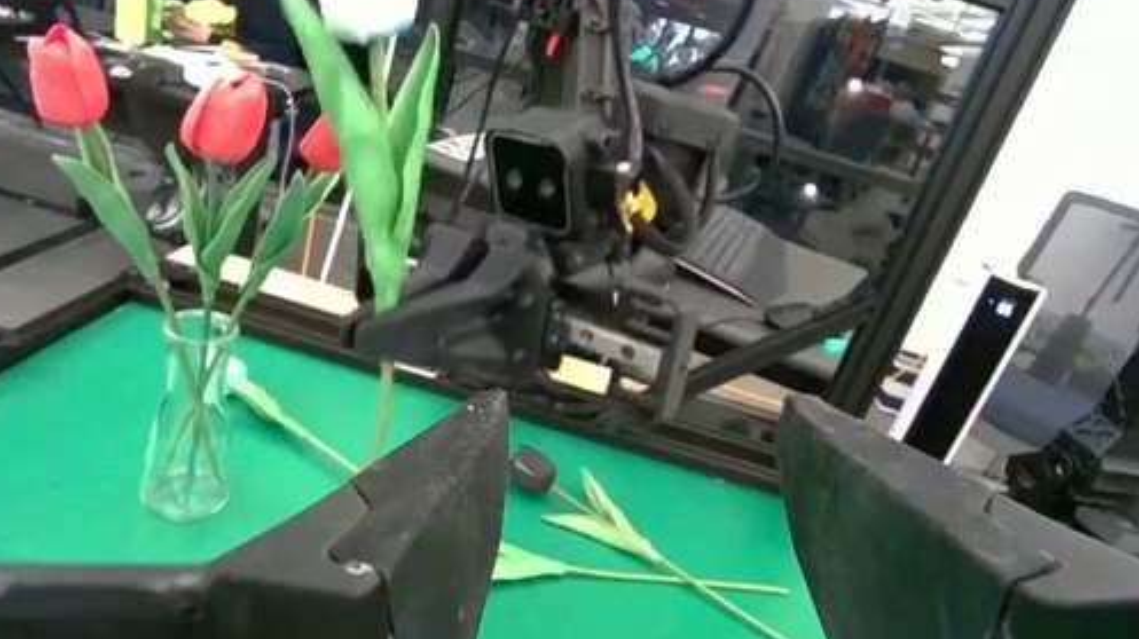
Could you estimate how far the red tulip seen at (67, 76) is from the camera, in centimeters? Leave out the unit.
35.2
Compute the real length of the red tulip seen at (67, 76). (Unit: centimeters) Leave out the unit.
4.7
